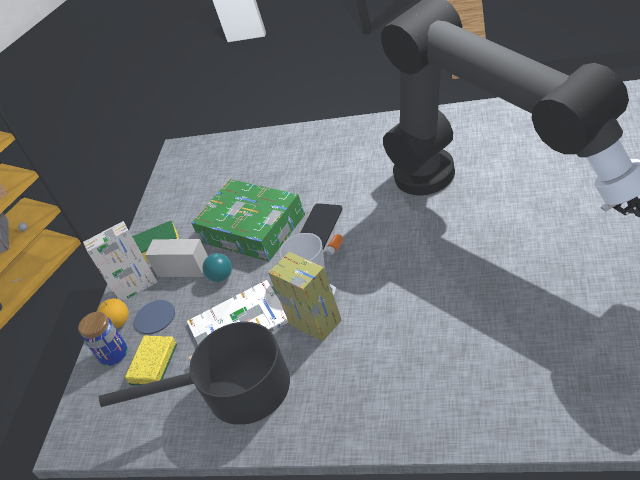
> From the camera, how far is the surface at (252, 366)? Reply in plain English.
Estimated at 1.53 m.
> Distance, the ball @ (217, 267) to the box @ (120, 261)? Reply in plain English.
About 0.21 m.
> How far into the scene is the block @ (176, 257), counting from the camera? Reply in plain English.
The camera is 1.72 m from the block @ (176, 257).
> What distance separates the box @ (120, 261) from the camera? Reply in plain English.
Looks like 1.69 m.
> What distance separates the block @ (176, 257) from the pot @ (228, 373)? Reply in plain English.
Roughly 0.32 m in a straight line.
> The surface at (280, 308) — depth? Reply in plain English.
It's 1.61 m away.
